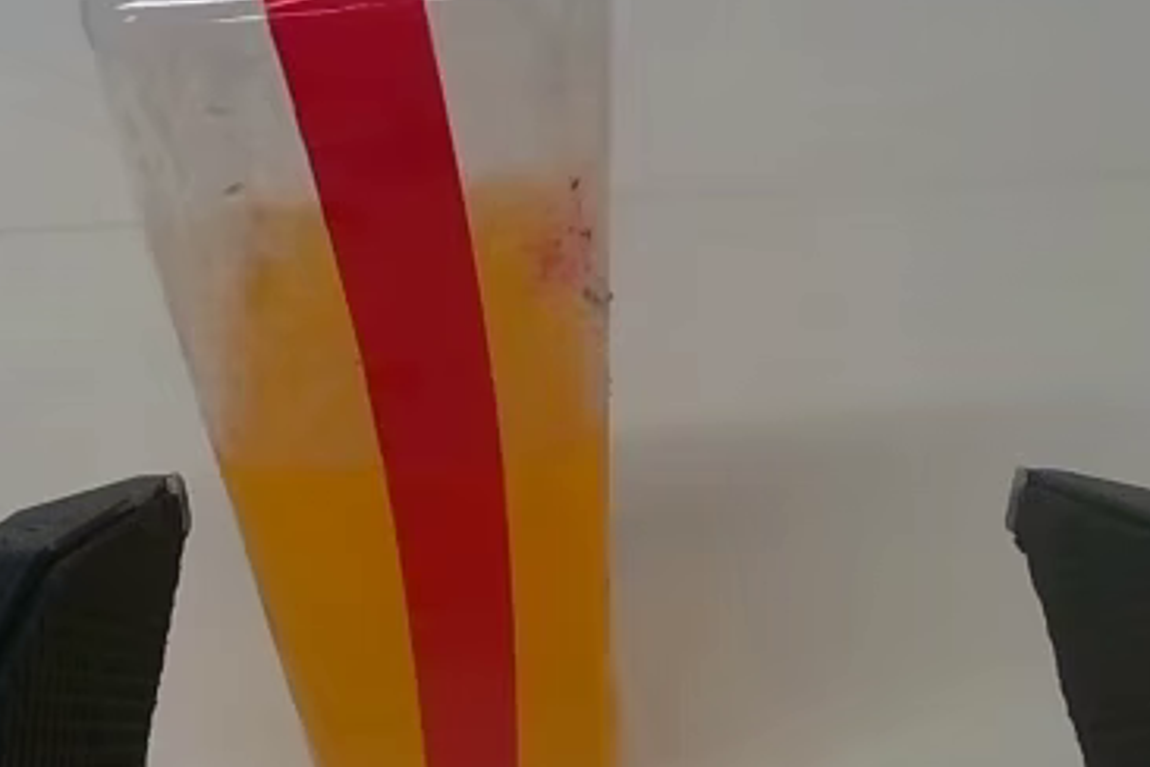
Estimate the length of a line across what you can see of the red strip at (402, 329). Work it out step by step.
Physical size ≈ 1.2 cm
Opposite edges: (356, 339), (482, 313)
Size in pixels = sqrt((482 - 356)^2 + (339 - 313)^2) = 129 px
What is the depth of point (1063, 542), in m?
0.096
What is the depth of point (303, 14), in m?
0.099
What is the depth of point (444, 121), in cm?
10.5
